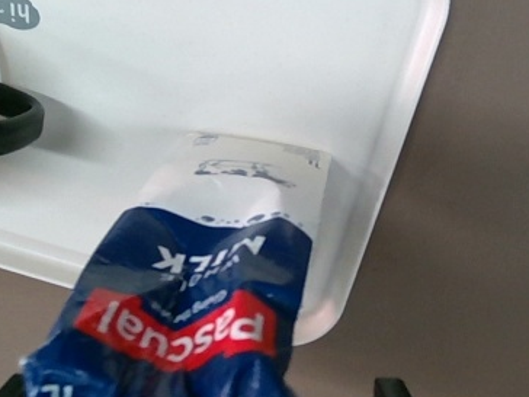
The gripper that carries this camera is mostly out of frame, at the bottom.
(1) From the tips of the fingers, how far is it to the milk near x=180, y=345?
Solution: ~32 mm
